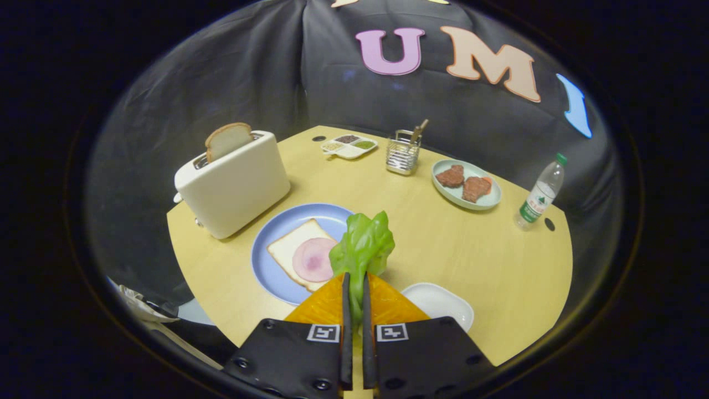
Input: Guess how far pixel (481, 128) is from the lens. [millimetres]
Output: Roughly 479 millimetres
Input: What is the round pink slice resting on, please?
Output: A slice of white bread
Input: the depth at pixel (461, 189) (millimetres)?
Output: Roughly 416 millimetres
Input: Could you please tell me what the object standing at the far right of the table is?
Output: It is a clear plastic bottle with a green cap.
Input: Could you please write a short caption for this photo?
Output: A robotic gripper works above a wooden table set with food and kitchen items.
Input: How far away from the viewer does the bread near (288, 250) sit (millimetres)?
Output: Roughly 268 millimetres
